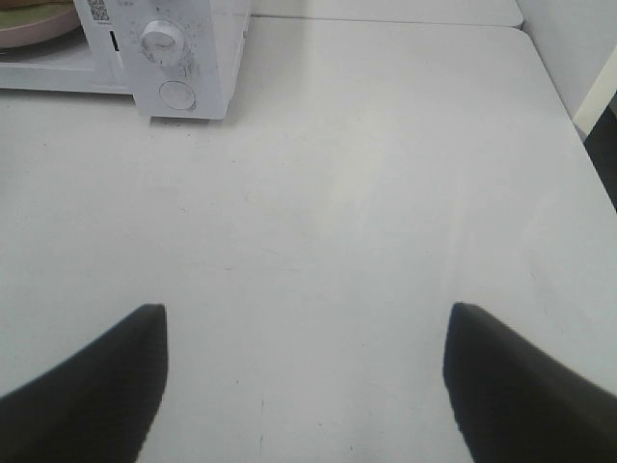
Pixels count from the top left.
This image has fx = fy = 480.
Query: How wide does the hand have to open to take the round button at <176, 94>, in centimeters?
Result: The round button at <176, 94>: about 3.5 centimeters.
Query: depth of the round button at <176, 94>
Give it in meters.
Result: Roughly 0.491 meters.
